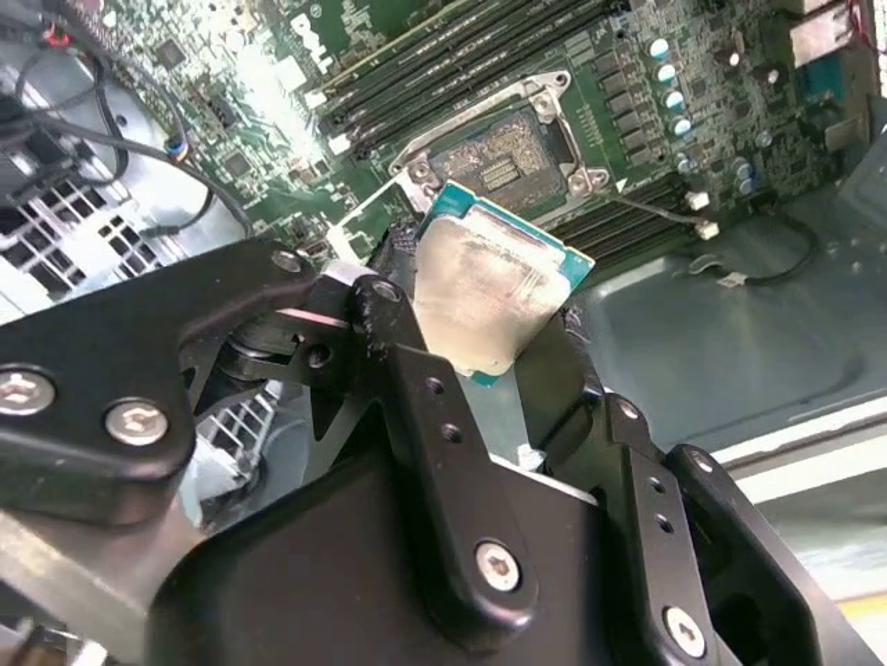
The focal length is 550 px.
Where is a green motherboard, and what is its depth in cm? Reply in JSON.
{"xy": [302, 96], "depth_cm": 27.5}
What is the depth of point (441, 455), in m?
0.073
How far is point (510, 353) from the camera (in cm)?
15.8
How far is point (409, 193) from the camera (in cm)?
28.9
